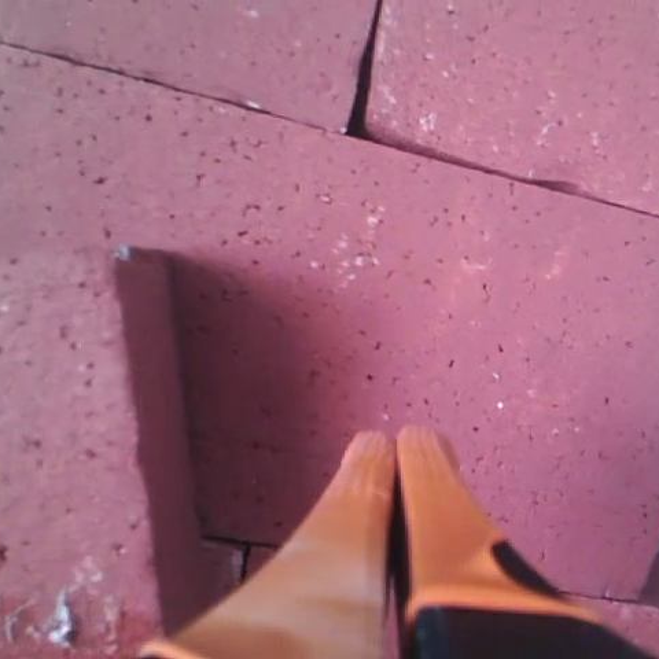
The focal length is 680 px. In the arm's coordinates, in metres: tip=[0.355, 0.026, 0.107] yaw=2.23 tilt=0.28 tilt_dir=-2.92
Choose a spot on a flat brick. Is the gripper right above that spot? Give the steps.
Flat brick: at (488, 357)
Spot straight below the gripper: (364, 381)
Gap right in the picture ≈ 0.037 m
Gap up in the picture ≈ 0.007 m
Picture right, in the arm's axes = (cos(yaw), sin(yaw)) = (cos(2.23), sin(2.23)) = (-0.612, 0.790)
Picture up, in the arm's axes = (-sin(yaw), cos(yaw)) = (-0.790, -0.612)
Move = gap right × picture right + gap up × picture up = 0.037 × (-0.612, 0.790) + 0.007 × (-0.790, -0.612) = (-0.028, 0.025) m
Target = tip + move = (0.355, 0.026) + (-0.028, 0.025) = (0.327, 0.051) m
Length of the move = √((-0.028)² + 0.025²) = 0.038 m
Lined up (within 0.02 m)? 0.038 ≥ 0.02, so no
